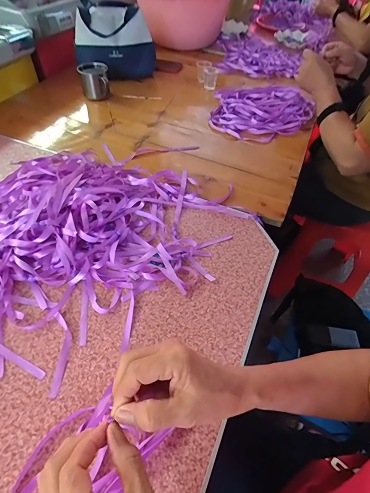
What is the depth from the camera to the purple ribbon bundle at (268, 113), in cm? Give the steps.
Edges: (209, 118), (314, 110)
Physical size across the line of sight ≈ 32.1 cm
Size in the image = √((314 − 209)² + (118 − 110)²) = 105 px
Focal length ≈ 290 px
Depth = focal length × physical size ÷ size in the image = 290 × 32.1 ÷ 105 = 88.7 cm
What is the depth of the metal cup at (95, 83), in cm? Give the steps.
Edges: (93, 62), (93, 100)
Physical size across the line of sight ≈ 11.6 cm
Size in the image = 100 − 62 = 38 px
Depth = focal length × physical size ÷ size in the image = 290 × 11.6 ÷ 38 = 88.5 cm
